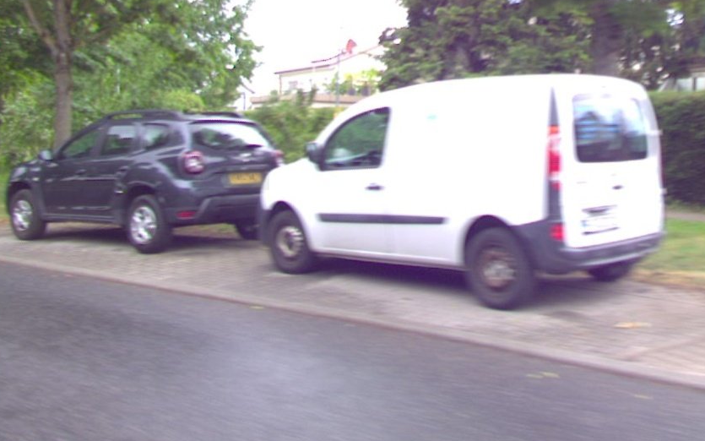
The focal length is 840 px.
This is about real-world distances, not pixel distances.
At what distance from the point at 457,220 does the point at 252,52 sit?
75.4 meters

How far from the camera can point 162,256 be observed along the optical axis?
992 centimetres

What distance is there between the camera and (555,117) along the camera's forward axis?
6.16 meters

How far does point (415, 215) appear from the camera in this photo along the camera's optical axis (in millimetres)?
7100

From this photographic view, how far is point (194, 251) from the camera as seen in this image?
1006 cm

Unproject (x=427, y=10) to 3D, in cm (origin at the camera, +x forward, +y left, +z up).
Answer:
(2525, -230, 622)

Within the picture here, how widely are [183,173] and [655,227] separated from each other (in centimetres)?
542

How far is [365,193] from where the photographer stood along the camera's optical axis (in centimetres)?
755

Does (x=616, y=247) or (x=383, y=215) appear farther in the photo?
(x=383, y=215)

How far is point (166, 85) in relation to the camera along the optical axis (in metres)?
28.1

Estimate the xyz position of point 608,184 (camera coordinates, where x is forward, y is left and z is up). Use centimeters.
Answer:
(636, -199, 27)

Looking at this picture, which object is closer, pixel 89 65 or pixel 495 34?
pixel 89 65

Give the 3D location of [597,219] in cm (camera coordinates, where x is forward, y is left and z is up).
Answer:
(627, -187, 0)

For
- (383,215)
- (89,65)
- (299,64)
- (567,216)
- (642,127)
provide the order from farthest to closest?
1. (299,64)
2. (89,65)
3. (383,215)
4. (642,127)
5. (567,216)

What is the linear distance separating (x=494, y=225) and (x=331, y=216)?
6.33 feet

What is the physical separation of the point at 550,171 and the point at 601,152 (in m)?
0.57

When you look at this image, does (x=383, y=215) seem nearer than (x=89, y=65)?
Yes

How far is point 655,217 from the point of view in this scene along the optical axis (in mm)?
6896

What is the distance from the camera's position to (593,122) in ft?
20.5

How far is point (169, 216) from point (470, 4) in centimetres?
1441

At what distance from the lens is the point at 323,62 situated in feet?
213

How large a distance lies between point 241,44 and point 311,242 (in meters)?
71.5

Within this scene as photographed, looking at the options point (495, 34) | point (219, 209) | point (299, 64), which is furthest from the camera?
point (299, 64)
